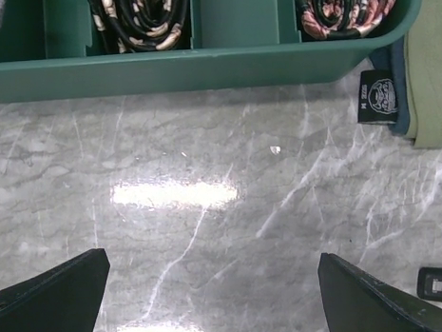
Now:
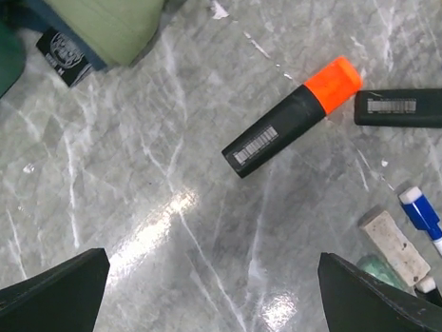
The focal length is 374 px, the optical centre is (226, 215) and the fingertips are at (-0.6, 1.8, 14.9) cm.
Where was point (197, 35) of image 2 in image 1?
out of view
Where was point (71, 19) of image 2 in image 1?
[412, 82]
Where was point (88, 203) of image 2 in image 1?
[294, 213]
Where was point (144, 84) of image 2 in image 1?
[411, 168]
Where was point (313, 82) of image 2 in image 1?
out of view
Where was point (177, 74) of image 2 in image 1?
[440, 183]
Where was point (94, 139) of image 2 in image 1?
[340, 173]
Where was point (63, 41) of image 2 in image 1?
[386, 88]
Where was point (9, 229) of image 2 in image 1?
[220, 178]
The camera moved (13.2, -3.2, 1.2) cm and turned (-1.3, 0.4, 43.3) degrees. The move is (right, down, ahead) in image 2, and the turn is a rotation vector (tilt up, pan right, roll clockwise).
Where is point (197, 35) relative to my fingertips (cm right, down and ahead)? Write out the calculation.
Same point in image 1: out of view, so can't triangulate
Estimated depth ≈ 26.5 cm
Right of the camera ≈ -2.1 cm
Down from the camera ≈ -12.9 cm
From the fingertips = (right, down, depth) - fingertips = (-2.1, -12.9, 26.5) - (-0.6, 1.8, 14.9) = (-1.5, -14.7, 11.6) cm
If I closed now, would that point be between the fingertips? no
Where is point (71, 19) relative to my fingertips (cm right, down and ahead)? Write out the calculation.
Same point in image 1: (412, 82)
Lens distortion: small
Corrected for the turn = (412, 82) rotated by (1.3, -0.4, -43.3) degrees = (265, -18)
Shift in x = 265 - 71 = 194 px
Pixels from centre = 265 - 226 = 39 px
Depth = (focal length × move right - pixels from centre × move ahead) / shift = (374 × 13.2 - 39 × 1.2) / 194 = (4936.8 - 46.8) / 194 = 4890 / 194 = 25.2 cm
Right of the camera ≈ -10.6 cm
Down from the camera ≈ -13.4 cm
From the fingertips = (right, down, depth) - fingertips = (-10.6, -13.4, 25.2) - (-0.6, 1.8, 14.9) = (-10.0, -15.2, 10.3) cm
If I closed now, would that point be between the fingertips? no
